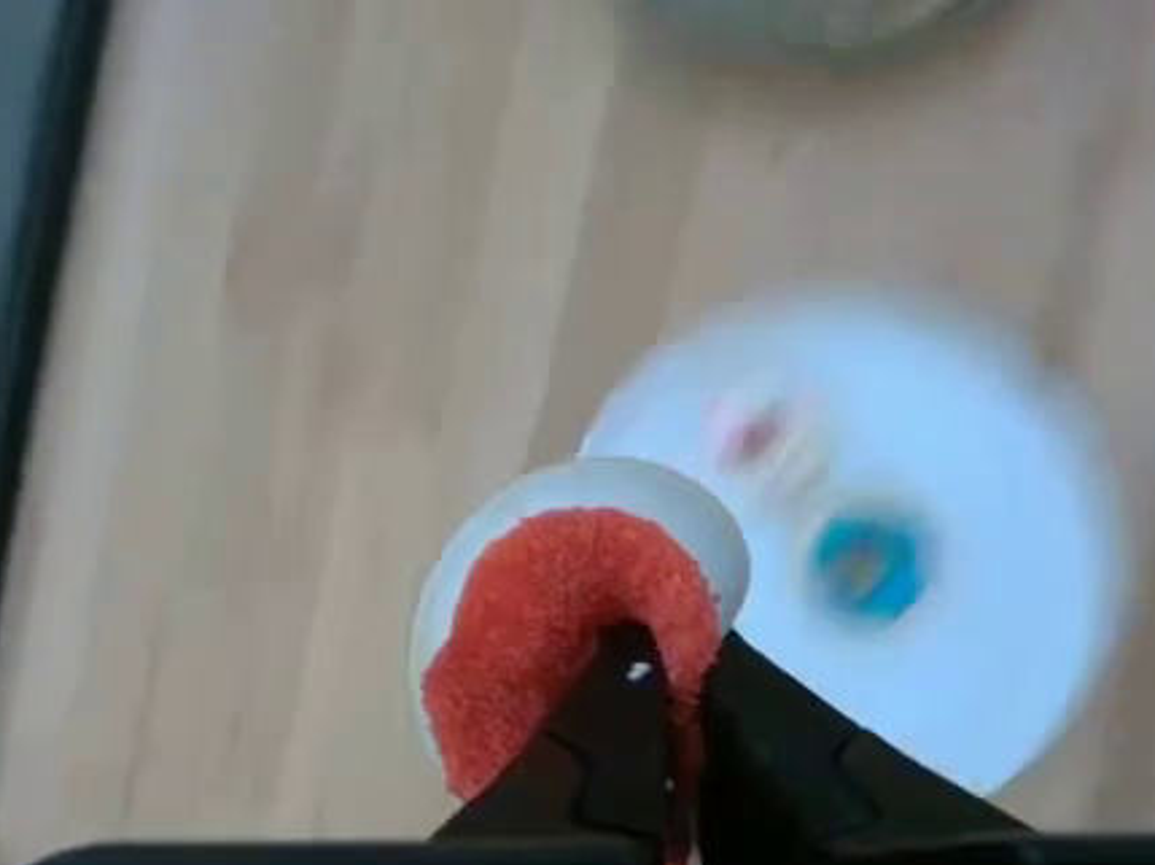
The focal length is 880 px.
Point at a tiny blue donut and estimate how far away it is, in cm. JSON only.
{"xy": [868, 548], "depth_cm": 33.5}
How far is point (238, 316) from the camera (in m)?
0.448
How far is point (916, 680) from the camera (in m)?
0.322
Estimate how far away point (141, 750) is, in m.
0.466
